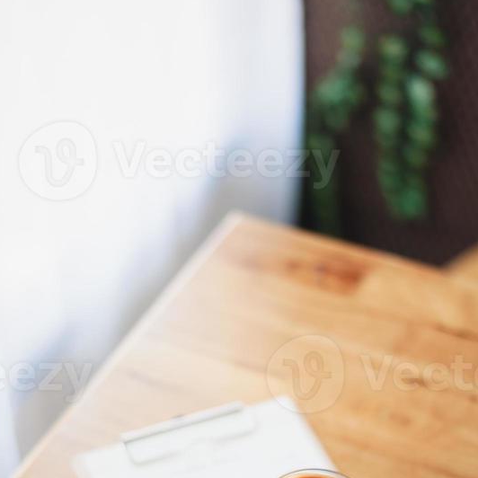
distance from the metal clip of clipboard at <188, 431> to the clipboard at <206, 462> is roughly 3.1 centimetres
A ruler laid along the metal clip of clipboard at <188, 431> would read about 9.1 centimetres.
